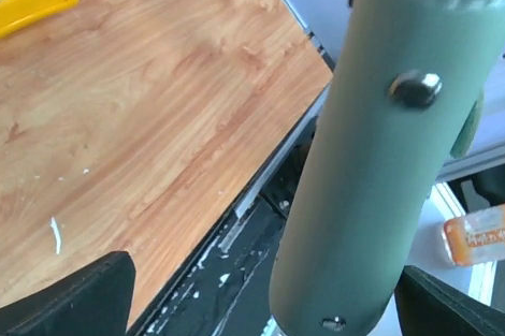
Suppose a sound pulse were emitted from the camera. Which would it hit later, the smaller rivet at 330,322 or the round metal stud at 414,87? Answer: the smaller rivet
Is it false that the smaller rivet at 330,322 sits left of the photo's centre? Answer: yes
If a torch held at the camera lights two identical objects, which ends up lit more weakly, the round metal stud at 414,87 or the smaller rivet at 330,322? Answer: the smaller rivet
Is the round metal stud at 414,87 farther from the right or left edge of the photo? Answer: left
